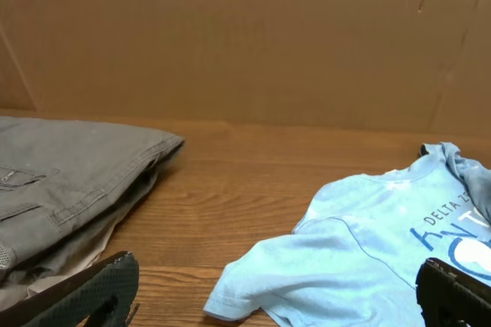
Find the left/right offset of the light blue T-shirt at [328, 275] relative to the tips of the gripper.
1.8 inches to the right
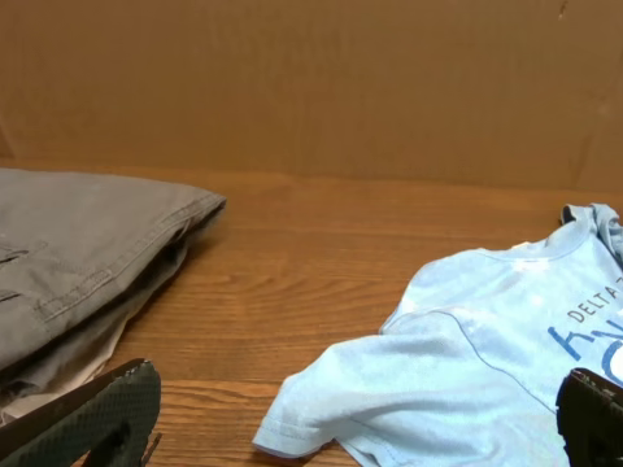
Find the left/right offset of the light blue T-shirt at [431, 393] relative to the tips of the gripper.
1.8 inches to the right
